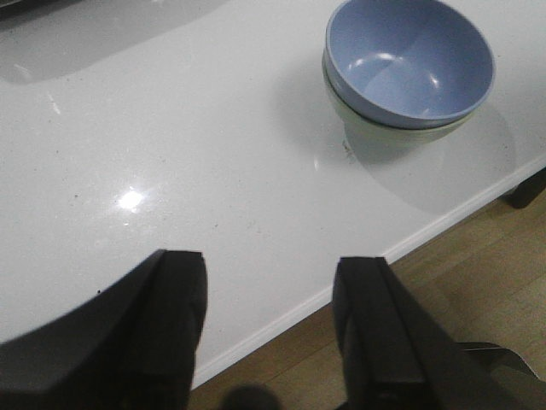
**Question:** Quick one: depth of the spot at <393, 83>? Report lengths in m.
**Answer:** 0.376 m

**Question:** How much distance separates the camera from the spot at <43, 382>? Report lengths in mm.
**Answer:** 63 mm

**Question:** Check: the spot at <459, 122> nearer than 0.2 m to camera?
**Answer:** nope

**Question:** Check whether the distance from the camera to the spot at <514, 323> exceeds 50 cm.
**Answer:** yep

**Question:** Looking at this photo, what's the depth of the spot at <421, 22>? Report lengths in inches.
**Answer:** 14.5 in

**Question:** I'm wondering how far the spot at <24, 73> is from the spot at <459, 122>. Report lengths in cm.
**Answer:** 41.2 cm

